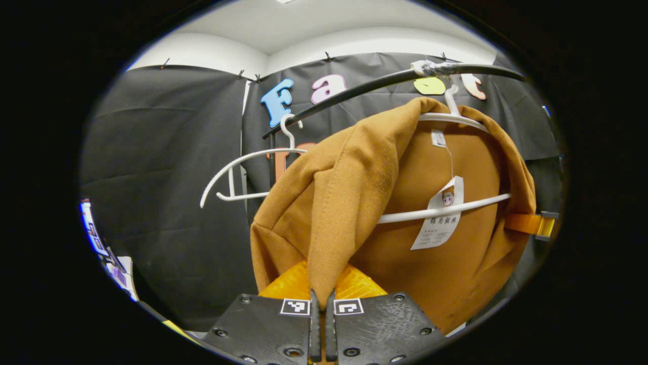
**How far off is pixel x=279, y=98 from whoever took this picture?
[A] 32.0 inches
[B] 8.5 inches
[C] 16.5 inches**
A

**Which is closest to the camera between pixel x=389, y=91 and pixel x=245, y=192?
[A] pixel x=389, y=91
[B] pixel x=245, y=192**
A

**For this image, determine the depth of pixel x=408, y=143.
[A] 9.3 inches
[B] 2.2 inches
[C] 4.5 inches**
C

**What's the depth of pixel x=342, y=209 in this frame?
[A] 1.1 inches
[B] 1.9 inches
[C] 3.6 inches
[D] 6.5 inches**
C

